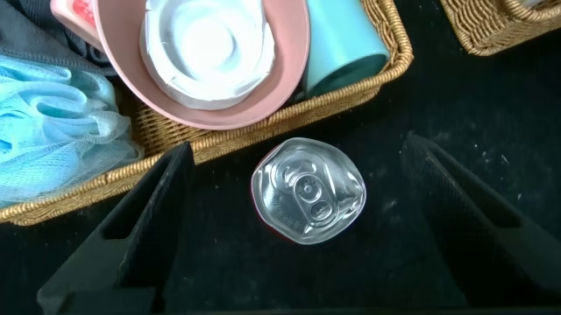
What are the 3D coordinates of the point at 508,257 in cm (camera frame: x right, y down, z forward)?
(5.6, 2.4, 6.7)

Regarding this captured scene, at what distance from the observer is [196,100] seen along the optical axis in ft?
0.707

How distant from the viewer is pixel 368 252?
0.920 feet

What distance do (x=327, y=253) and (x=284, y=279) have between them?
0.049 metres

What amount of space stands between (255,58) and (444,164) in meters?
0.174

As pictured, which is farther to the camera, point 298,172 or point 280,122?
point 280,122

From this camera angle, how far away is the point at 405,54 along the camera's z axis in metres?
0.238

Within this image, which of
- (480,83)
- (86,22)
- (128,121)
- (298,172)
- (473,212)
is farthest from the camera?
(480,83)

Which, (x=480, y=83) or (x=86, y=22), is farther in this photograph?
(x=480, y=83)

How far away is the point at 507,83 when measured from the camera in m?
0.311

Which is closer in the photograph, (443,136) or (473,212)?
(473,212)

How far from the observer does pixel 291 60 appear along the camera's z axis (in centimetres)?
23.8

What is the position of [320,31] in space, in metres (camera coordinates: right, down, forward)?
(0.037, -0.101, 0.230)

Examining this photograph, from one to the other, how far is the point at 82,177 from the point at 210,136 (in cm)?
9.7

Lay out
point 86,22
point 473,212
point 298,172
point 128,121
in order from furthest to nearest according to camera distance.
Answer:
point 128,121 > point 86,22 > point 298,172 > point 473,212

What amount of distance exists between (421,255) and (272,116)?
20.7cm

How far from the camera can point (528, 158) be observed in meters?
0.301

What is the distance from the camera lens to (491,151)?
0.984ft

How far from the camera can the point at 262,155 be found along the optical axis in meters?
0.289

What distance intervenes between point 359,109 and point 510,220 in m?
0.234

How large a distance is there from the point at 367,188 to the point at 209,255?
17.1 cm

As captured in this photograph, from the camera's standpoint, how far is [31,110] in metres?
0.178

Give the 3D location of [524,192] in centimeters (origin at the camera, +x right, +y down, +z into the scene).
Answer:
(26.4, 3.9, 29.6)
